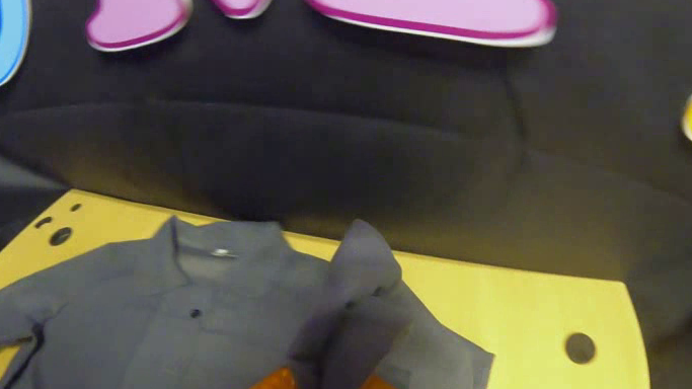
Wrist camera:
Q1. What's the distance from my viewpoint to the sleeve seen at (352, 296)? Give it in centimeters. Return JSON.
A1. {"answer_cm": 13.9}

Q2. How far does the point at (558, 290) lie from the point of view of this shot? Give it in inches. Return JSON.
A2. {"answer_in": 14.7}

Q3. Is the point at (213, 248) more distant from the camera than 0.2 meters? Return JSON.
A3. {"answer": true}

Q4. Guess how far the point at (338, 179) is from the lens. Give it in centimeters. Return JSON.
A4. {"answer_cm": 34.5}

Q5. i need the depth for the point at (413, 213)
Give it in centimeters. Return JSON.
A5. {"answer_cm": 36.6}

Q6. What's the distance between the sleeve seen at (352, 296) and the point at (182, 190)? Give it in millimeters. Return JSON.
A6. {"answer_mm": 366}

